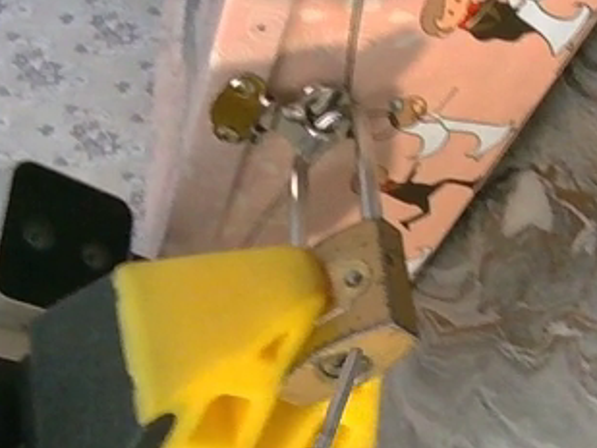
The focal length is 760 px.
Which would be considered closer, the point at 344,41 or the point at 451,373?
the point at 344,41

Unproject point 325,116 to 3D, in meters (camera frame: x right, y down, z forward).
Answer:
(0.006, -0.026, 0.180)

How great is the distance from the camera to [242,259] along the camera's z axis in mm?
142

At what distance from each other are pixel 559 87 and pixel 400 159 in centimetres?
4.6

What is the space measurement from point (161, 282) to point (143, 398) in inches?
0.93

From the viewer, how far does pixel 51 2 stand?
74.3 centimetres

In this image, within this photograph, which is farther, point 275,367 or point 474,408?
point 474,408

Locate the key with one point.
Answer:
(331,433)

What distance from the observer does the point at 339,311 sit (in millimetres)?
133

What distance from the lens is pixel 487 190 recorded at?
225mm

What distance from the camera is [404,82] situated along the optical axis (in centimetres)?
18.2

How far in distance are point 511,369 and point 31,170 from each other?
0.141 metres

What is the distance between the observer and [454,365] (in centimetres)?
22.8

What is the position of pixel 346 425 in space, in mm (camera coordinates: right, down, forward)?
(10, 40, 151)

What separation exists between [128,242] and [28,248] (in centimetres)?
3.3

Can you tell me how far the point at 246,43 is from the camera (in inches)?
6.60

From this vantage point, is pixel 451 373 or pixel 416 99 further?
pixel 451 373

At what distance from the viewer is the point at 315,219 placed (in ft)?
0.718
